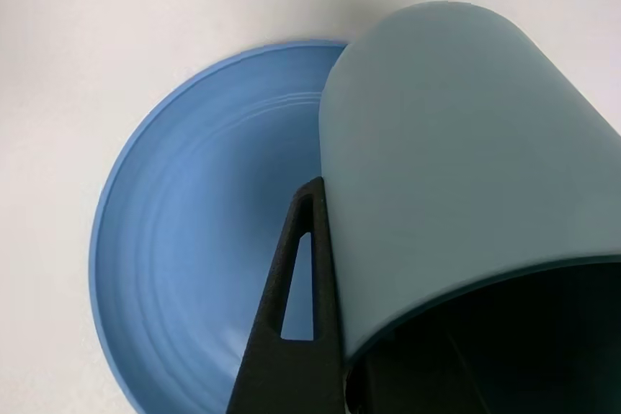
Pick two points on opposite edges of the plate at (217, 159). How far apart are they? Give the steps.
Real size ≈ 16.9 cm
Edges: (133, 405), (257, 48)
Size in pixels = √((257 − 133)² + (405 − 48)²) = 378 px
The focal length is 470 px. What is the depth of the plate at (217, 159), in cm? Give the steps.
Depth = focal length × real size / size in pixels = 470 × 16.9 / 378 = 21.0 cm
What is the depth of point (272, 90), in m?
0.229
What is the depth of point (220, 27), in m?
0.247
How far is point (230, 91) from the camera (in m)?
0.225
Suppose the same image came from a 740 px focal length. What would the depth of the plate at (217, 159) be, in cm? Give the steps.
Depth = focal length × real size / size in pixels = 740 × 16.9 / 378 = 33.1 cm
